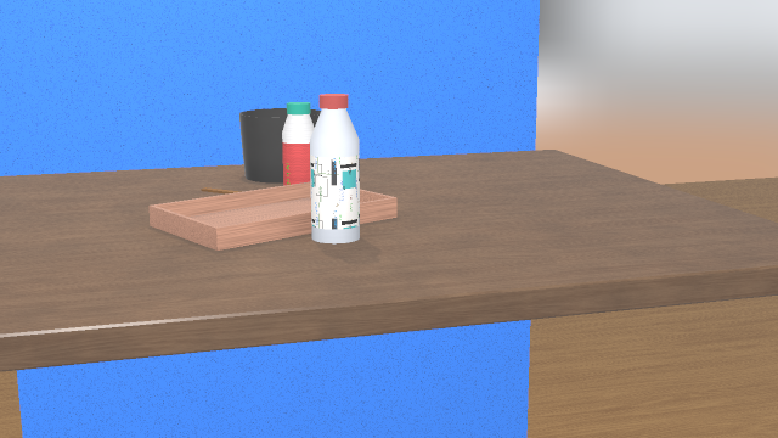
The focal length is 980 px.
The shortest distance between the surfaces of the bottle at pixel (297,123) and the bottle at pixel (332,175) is 7.2 inches.
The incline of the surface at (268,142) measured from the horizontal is 87 degrees.
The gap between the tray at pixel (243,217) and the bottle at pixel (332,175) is 0.3 inches.
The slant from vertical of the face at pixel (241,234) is 0 degrees.
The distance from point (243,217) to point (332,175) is 6.5 inches.
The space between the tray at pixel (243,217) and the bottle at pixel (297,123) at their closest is 0.2 inches.
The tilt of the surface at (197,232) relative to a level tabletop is 90 degrees.
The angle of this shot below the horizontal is 13 degrees.
